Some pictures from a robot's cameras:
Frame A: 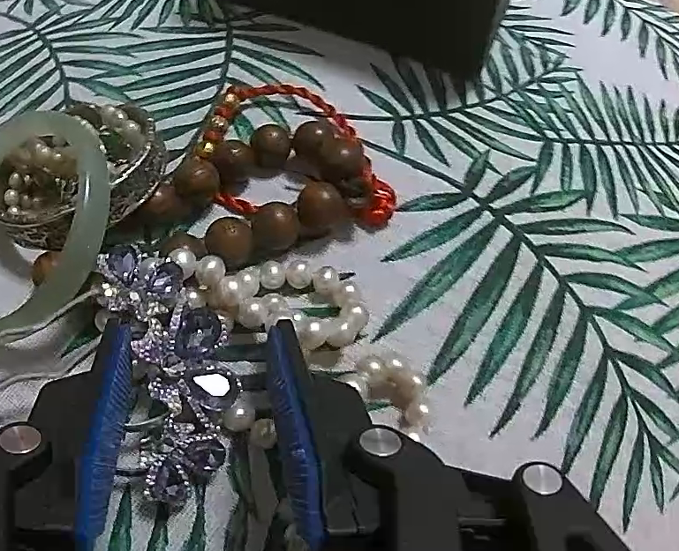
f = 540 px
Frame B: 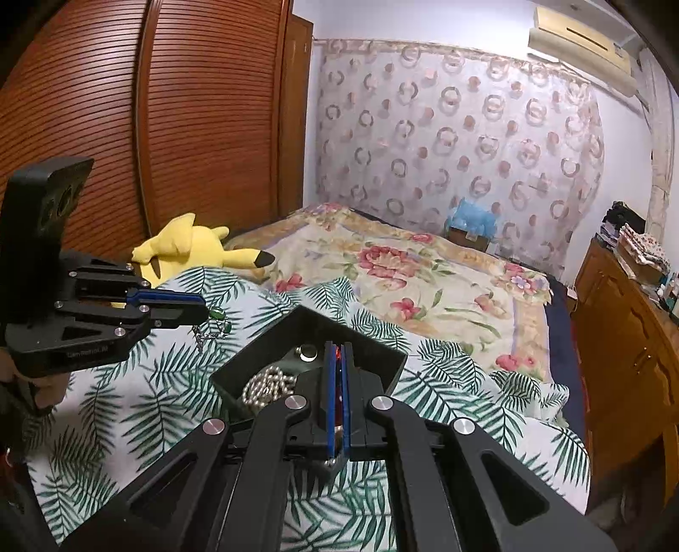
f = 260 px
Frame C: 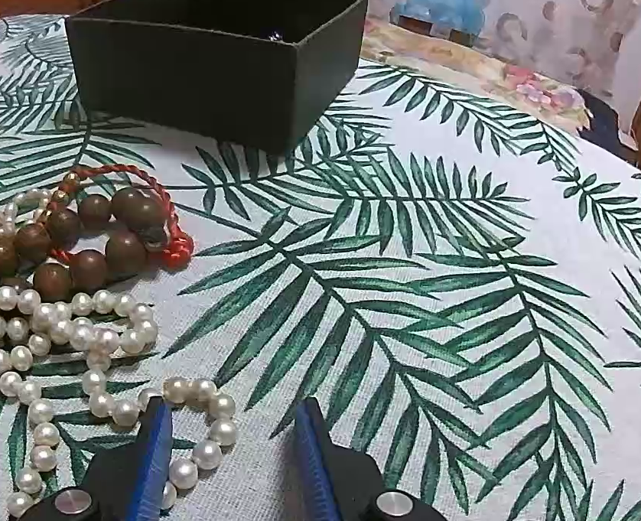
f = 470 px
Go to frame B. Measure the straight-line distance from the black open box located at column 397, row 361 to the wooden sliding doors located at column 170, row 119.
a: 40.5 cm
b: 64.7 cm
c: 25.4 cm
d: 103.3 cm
d: 103.3 cm
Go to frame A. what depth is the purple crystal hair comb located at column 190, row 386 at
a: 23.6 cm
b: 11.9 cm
b: 11.9 cm
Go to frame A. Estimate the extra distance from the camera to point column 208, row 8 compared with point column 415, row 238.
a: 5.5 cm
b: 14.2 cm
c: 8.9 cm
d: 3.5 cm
a: 5.5 cm
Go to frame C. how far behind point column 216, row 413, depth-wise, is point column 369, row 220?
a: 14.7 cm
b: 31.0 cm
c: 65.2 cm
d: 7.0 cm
d: 7.0 cm
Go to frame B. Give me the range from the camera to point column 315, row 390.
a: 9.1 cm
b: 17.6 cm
a: 9.1 cm
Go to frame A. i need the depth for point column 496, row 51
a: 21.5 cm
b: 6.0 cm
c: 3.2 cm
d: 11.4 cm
a: 21.5 cm
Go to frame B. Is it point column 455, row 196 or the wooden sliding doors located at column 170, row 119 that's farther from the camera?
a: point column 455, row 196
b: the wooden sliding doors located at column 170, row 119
a: point column 455, row 196
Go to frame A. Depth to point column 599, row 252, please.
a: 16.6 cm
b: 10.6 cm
a: 16.6 cm
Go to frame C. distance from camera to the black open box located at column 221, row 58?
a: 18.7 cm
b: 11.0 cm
a: 18.7 cm
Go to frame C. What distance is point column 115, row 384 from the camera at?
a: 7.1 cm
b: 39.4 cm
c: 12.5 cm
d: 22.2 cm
c: 12.5 cm
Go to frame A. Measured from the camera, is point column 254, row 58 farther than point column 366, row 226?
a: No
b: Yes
b: Yes
